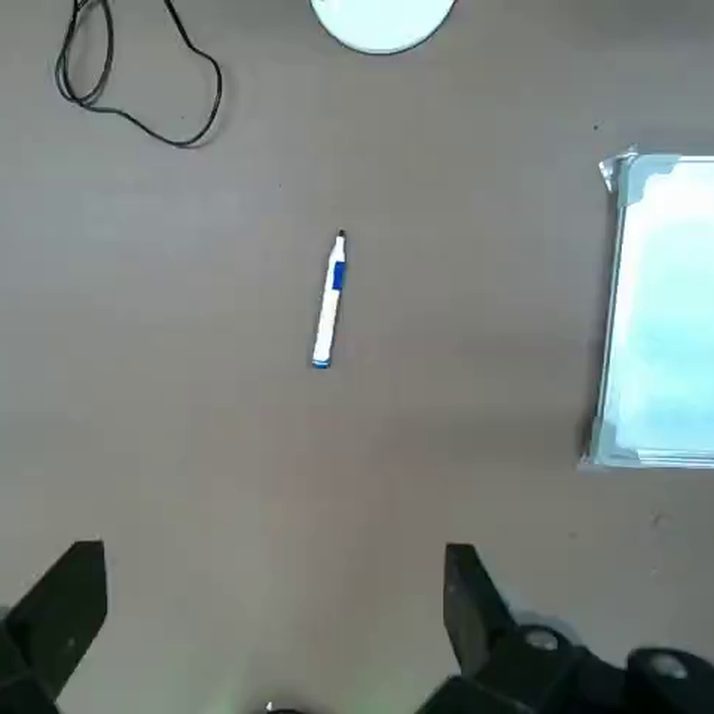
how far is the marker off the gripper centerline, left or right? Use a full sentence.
The arm's lateral step to align the jaws with the marker is 21mm to the right.
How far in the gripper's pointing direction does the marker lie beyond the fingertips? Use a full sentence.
The approach depth from the fingertips to the marker is about 423mm.
